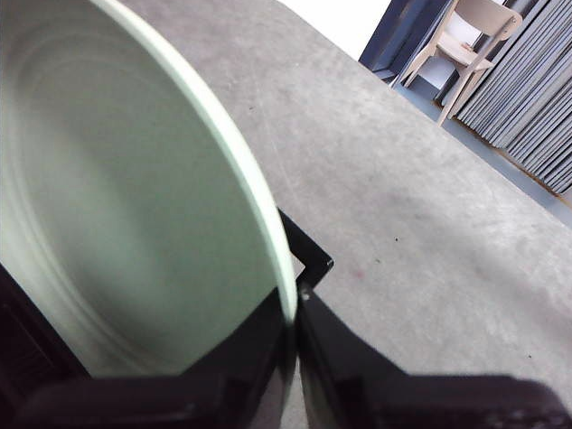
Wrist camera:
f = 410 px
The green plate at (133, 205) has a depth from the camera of 0.156 m.
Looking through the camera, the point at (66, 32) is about 0.132 m away.
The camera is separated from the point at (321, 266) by 0.279 m.
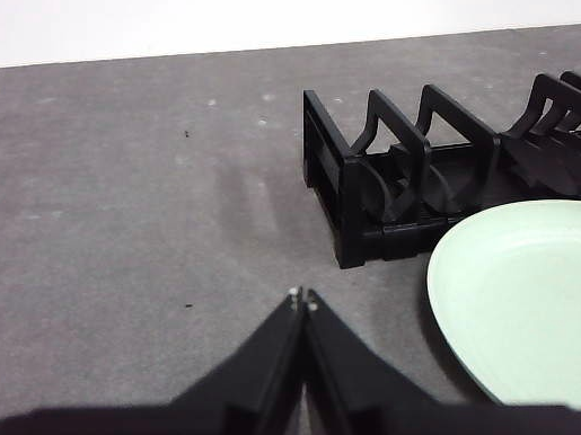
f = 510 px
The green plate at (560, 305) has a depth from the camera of 0.296 m.
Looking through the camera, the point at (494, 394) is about 0.229 m away.
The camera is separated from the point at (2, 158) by 0.475 m.
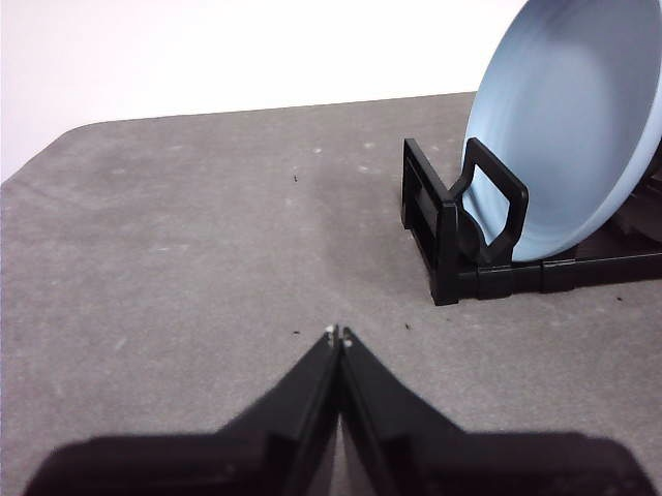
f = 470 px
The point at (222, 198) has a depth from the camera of 0.483 m.
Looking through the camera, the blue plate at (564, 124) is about 0.328 m away.
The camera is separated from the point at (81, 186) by 0.527 m.
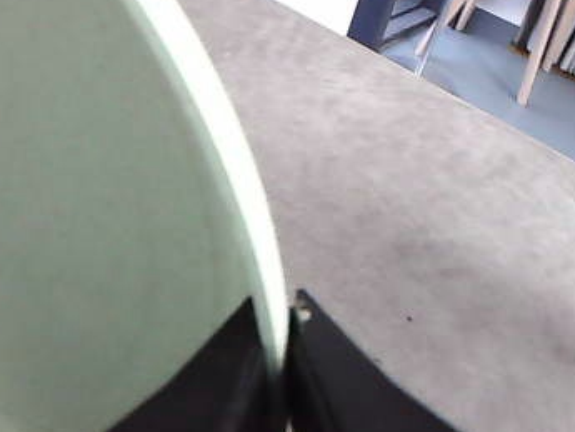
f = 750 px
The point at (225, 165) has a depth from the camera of 0.099 m.
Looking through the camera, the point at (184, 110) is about 0.096 m away.
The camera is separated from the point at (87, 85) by 0.131 m.
